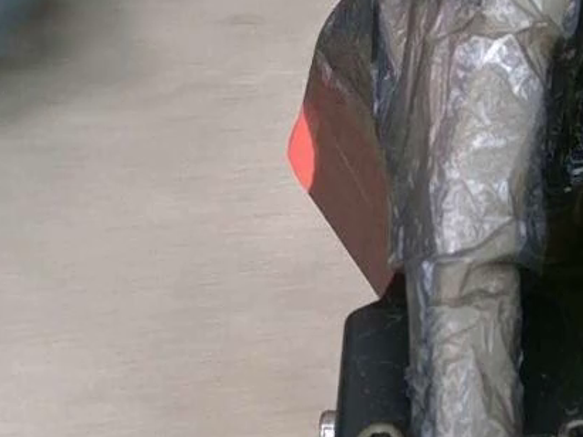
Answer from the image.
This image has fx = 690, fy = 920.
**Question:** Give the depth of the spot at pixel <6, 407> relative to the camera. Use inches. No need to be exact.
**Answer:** ~20 inches

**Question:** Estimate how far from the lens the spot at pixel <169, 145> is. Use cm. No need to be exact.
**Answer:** ~64 centimeters

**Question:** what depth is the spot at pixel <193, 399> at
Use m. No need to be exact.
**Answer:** ~0.51 meters

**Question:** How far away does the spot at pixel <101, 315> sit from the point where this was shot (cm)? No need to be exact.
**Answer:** ~55 centimeters

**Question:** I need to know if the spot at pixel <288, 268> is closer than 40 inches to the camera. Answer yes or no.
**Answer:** yes

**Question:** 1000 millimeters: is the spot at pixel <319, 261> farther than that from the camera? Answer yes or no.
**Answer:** no

